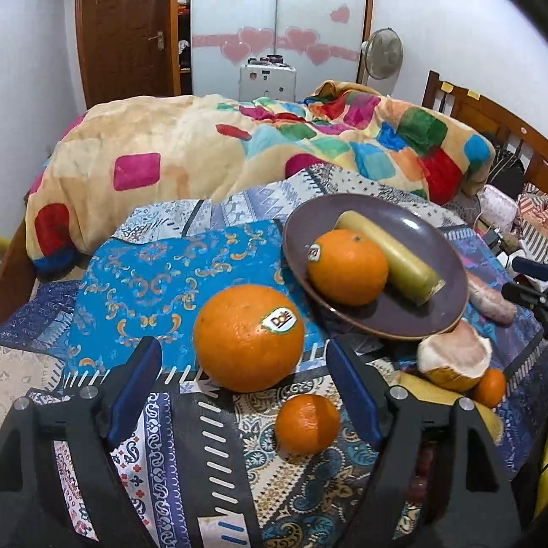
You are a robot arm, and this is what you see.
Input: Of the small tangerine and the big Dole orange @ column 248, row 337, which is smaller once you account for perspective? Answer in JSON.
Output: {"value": "small tangerine"}
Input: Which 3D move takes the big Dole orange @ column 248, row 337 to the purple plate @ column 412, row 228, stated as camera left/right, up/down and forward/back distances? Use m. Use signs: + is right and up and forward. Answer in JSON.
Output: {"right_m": 0.193, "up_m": 0.083, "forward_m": 0.126}
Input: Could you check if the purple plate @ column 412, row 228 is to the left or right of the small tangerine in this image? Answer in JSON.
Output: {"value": "right"}
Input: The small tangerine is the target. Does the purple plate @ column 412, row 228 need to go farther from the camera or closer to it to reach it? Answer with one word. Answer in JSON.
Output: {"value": "closer"}
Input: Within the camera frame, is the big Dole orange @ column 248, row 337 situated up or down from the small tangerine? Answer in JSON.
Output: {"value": "up"}
